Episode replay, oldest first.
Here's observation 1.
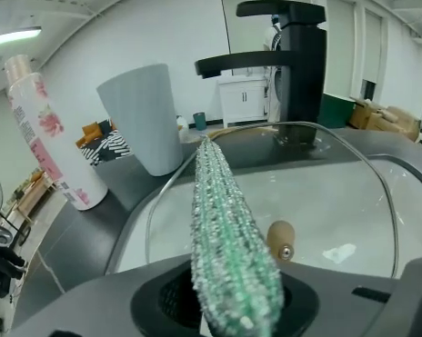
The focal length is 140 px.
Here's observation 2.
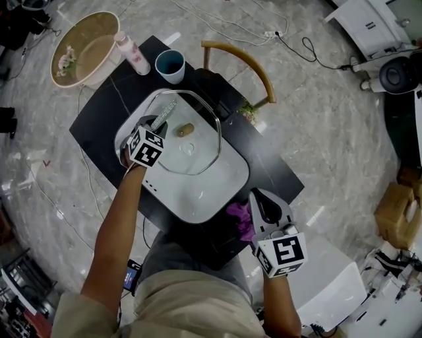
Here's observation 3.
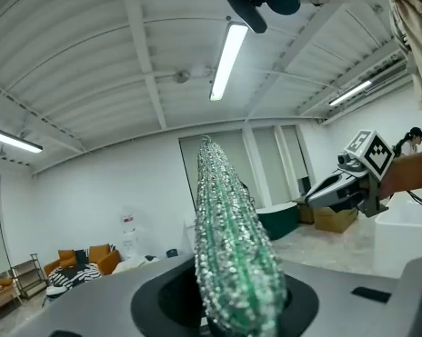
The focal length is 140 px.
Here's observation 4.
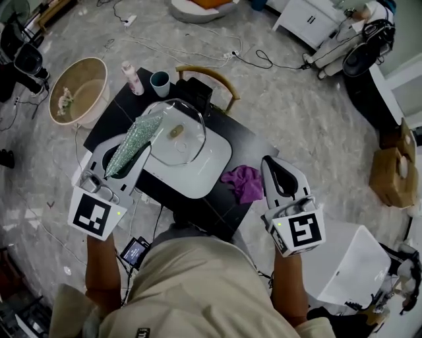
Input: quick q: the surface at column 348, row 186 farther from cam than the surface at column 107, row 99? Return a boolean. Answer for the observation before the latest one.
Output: False
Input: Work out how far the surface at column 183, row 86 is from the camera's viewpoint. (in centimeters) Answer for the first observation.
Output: 224 centimetres
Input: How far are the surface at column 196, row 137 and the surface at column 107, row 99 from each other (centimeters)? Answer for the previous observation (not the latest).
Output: 188 centimetres
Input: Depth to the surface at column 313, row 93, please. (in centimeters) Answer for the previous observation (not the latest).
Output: 272 centimetres
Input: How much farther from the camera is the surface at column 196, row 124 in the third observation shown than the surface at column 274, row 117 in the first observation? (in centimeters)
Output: 119 centimetres
